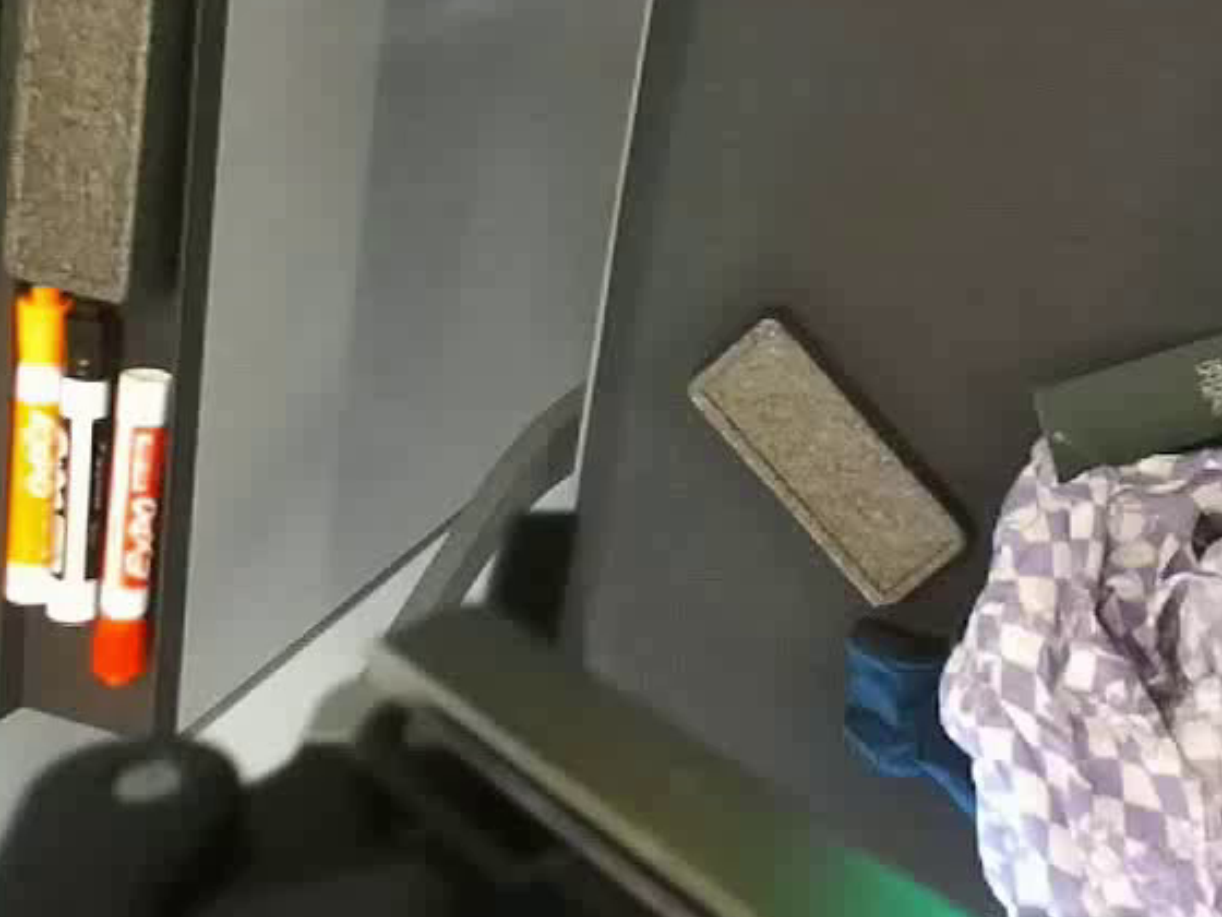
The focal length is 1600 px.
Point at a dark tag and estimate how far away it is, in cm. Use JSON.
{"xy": [1159, 400], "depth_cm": 64.6}
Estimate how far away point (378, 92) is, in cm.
88.3
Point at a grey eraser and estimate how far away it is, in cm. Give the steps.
Position in the image: (832, 455)
Edges: (727, 348), (930, 582)
Span in the image = sqrt((930 - 727)**2 + (582 - 348)**2) = 310 px
Actual span ~ 13.0 cm
Distance from the camera = focal length * actual span / span in the image = 1600 * 13.0 / 310 = 67.1 cm
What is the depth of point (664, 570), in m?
0.713
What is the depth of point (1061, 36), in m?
0.628
